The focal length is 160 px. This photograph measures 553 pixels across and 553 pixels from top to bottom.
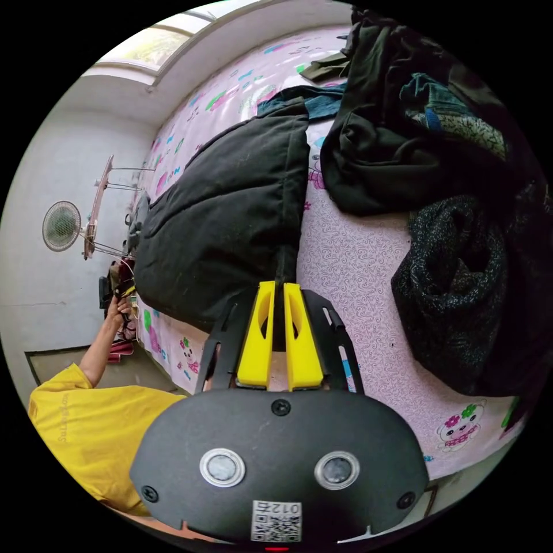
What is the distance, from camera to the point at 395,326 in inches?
7.17

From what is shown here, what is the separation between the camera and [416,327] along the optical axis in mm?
140

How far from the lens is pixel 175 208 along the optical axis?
0.895ft

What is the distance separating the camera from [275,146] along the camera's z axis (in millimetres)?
180

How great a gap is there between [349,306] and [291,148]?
236 mm

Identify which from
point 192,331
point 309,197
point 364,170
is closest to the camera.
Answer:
point 364,170

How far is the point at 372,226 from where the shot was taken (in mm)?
196

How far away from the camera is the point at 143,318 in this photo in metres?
0.79

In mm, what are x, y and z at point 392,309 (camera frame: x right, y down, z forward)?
(162, 35, 185)

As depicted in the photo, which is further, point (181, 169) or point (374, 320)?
point (181, 169)

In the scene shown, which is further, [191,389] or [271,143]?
[191,389]

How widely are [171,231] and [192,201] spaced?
0.265ft

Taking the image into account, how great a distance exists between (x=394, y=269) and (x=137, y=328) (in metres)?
1.44

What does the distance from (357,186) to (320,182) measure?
2.64 inches

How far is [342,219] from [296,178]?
0.299 feet

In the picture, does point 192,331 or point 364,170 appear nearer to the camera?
point 364,170

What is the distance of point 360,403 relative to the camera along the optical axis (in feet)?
0.14

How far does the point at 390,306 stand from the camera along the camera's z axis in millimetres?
187

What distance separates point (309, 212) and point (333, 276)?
10.9cm

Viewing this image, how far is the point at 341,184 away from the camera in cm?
20.7

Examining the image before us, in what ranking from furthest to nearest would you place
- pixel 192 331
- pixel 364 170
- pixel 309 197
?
pixel 192 331, pixel 309 197, pixel 364 170

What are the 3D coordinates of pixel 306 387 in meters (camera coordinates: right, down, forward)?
(0.013, 0.043, 0.057)

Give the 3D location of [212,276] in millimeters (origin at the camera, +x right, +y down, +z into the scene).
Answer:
(-90, -10, 224)
